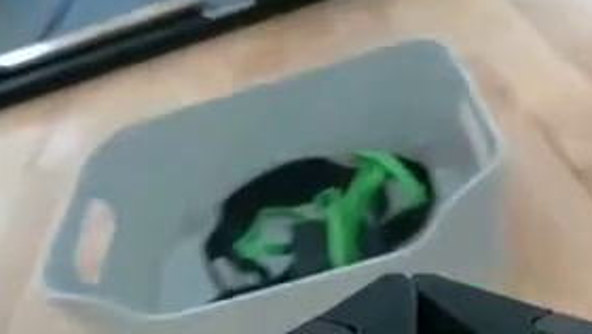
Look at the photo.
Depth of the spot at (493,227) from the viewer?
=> approx. 26.9 centimetres
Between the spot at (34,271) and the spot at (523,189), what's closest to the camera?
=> the spot at (523,189)
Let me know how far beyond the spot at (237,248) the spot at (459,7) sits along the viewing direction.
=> approx. 22.0 centimetres
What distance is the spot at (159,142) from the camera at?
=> approx. 38.1 centimetres
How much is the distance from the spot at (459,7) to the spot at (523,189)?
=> approx. 25.6 centimetres
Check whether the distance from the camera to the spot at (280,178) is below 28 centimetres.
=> no
